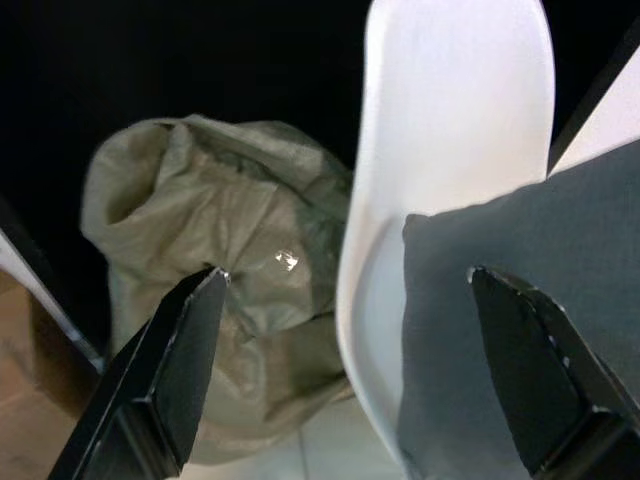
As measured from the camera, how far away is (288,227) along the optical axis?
0.505 metres

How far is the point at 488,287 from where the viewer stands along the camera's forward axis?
0.345 feet

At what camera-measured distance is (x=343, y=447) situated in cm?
80.7

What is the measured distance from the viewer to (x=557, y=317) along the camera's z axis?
0.080 m

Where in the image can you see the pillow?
(450, 320)

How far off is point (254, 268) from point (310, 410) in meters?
0.277

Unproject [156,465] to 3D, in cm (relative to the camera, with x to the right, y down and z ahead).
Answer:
(-3.0, 4.2, 7.3)

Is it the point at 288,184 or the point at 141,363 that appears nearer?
the point at 141,363

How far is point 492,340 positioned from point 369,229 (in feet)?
1.085

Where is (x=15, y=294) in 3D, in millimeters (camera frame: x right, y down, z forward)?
(-439, 83, 578)

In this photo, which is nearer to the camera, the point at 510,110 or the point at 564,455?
the point at 564,455

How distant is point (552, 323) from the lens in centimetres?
7.9

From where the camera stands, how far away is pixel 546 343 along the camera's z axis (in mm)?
76

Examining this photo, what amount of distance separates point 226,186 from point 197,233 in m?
0.069

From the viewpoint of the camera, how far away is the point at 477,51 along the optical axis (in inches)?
17.23

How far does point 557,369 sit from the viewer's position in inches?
2.86

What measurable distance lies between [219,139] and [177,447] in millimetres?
406

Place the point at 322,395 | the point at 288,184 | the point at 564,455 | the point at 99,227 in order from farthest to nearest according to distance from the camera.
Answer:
the point at 322,395 > the point at 288,184 > the point at 99,227 > the point at 564,455
